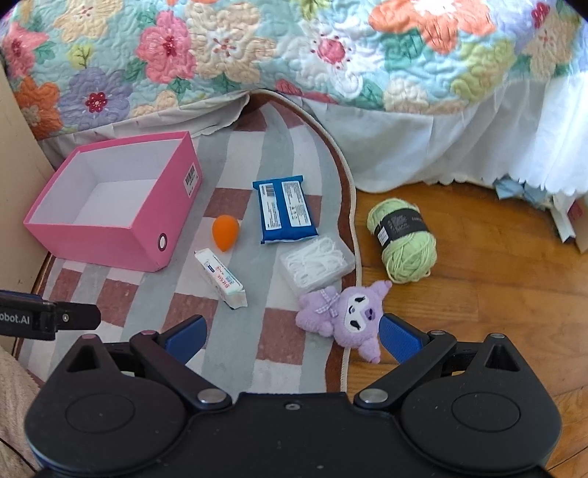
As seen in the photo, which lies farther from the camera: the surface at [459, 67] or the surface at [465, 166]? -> surface at [465, 166]
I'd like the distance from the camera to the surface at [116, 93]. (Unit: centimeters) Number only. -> 38
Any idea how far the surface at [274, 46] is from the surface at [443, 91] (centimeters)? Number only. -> 24
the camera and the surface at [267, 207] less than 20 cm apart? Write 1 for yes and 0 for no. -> 0
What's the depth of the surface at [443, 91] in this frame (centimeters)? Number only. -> 27
